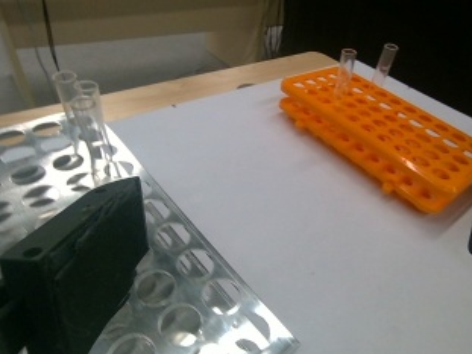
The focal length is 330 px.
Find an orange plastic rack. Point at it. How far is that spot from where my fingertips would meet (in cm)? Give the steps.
Where the fingertips would meet: pixel (302, 188), depth ≈ 11.2 cm
Orange plastic rack: pixel (425, 160), depth ≈ 33.2 cm
Ahead = object depth - fingertip depth = 33.2 - 11.2 = 22.0 cm
Right of the fingertips ≈ 14.4 cm
Down from the fingertips ≈ -2.4 cm
Distance = √(ahead² + right² + down²) = √(22.0² + 14.4² + (-2.4)²) = 26.4 cm
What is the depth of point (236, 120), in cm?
42.4
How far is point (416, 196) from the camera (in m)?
0.33
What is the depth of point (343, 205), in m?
0.34
